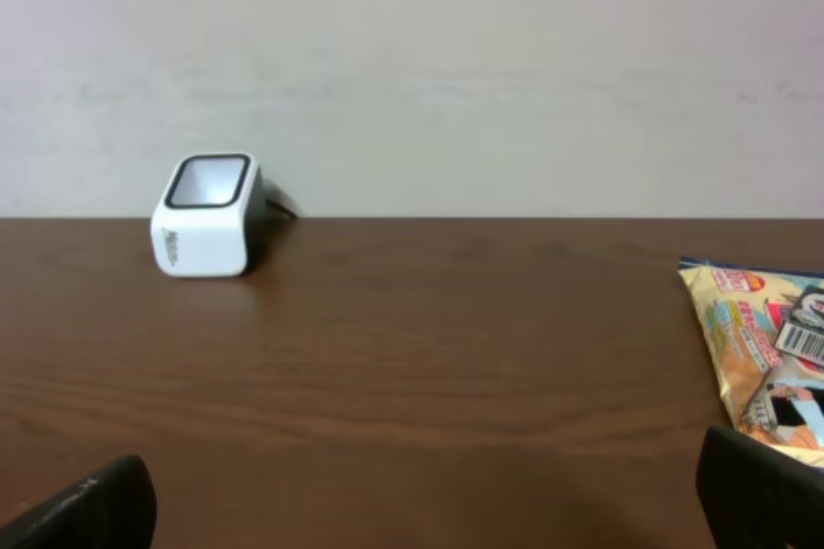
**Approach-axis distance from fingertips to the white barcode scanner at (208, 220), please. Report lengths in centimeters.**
Approx. 39.6 centimeters

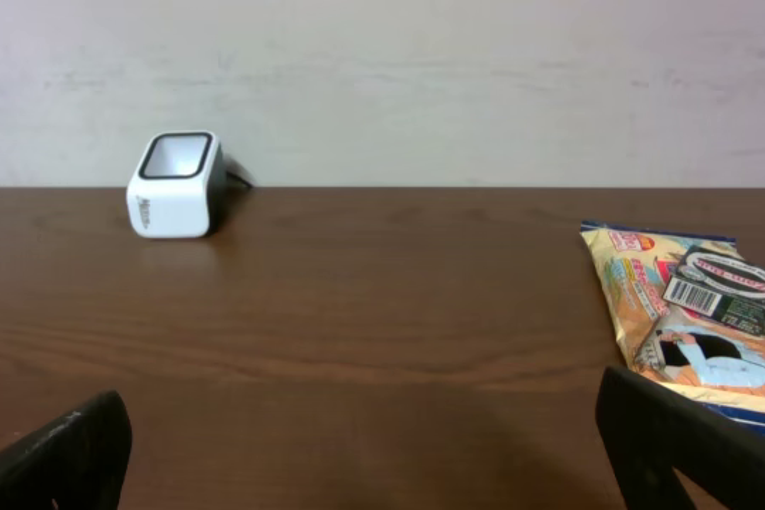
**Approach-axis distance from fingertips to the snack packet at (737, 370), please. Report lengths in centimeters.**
Approx. 15.4 centimeters

